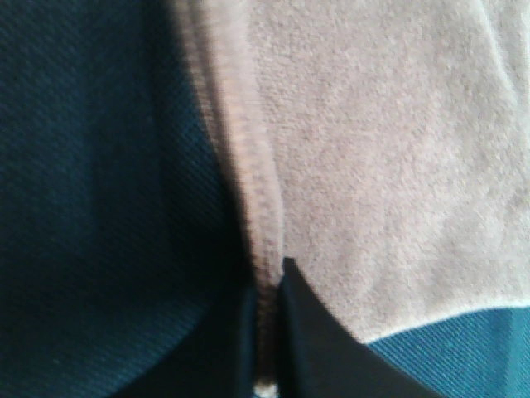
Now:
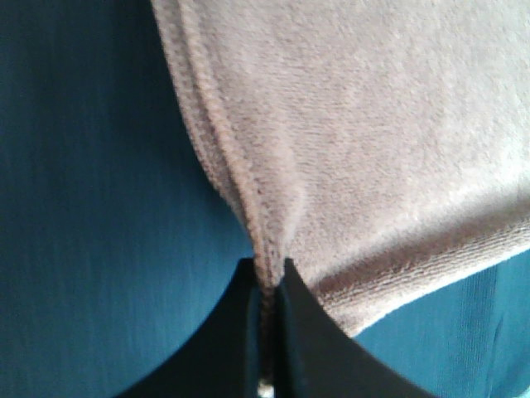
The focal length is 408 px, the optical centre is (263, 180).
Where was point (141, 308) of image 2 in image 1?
out of view
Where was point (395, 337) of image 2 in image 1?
out of view
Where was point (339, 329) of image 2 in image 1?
on the gripper
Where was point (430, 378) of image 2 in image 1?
out of view
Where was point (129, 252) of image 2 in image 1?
out of view
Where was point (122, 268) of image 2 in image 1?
out of view
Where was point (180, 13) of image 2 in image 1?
out of view
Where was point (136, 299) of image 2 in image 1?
out of view
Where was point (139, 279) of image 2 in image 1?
out of view
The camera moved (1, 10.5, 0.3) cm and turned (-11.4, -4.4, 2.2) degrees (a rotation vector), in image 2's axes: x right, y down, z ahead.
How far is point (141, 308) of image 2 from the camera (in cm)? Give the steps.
In image 1: out of view, so can't triangulate
Depth by eye ≈ 14.6 cm
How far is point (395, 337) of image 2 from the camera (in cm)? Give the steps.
In image 1: out of view, so can't triangulate
Depth by eye ≈ 21.5 cm
